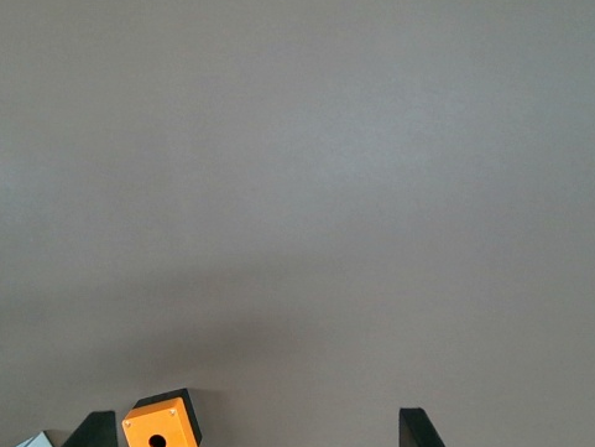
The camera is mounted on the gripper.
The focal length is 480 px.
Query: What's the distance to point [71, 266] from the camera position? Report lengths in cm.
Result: 63.0 centimetres.
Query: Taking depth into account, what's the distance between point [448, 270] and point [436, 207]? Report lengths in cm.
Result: 8.5 centimetres.
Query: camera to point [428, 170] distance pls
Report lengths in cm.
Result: 62.0 centimetres.
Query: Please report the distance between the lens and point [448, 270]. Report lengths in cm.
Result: 62.9 centimetres.
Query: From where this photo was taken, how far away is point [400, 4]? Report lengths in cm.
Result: 60.6 centimetres.
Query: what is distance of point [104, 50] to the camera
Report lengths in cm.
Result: 61.1 centimetres.
